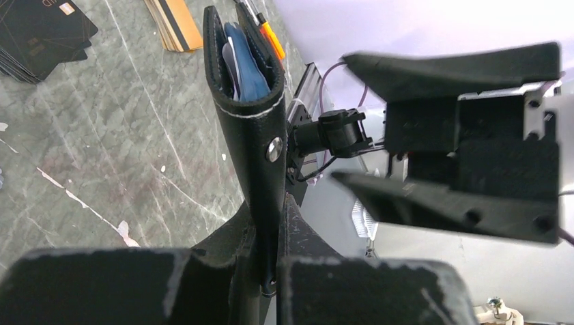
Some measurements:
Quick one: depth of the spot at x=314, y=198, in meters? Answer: Looks like 0.655 m.
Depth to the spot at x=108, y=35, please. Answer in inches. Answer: Maybe 12.3 in.
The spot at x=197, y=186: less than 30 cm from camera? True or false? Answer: false
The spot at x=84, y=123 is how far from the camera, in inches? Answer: It's about 10.8 in away.
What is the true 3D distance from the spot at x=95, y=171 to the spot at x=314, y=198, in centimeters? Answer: Roughly 45.5 cm in a straight line.
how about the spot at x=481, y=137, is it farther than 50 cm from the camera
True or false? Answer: false
